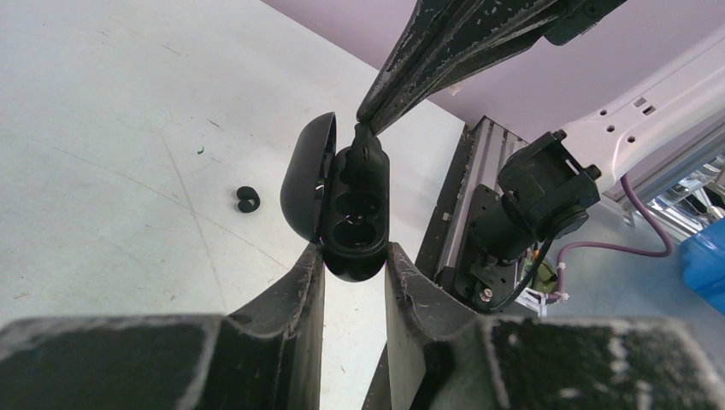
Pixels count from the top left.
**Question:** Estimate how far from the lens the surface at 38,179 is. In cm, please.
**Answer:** I'd estimate 29.4cm.

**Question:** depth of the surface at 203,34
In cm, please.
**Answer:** That's 50.8cm.

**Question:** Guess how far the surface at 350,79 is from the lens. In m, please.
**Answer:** 0.584m from the camera.

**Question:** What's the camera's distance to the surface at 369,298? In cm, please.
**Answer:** Approximately 34.4cm.

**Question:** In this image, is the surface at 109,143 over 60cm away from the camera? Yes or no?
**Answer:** no

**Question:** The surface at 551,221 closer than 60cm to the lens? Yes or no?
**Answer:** yes

